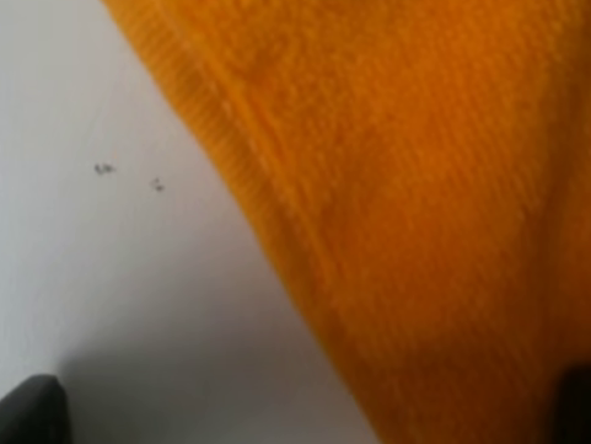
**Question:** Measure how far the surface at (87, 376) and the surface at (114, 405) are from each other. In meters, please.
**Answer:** 0.006 m

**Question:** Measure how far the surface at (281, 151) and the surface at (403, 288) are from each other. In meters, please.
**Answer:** 0.027 m

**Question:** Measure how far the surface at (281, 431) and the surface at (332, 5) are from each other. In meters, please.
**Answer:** 0.068 m

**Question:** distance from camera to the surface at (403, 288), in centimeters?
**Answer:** 11.0 cm

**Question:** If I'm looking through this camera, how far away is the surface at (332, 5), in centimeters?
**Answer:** 10.6 cm

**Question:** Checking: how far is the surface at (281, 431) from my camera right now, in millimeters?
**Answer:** 125 mm

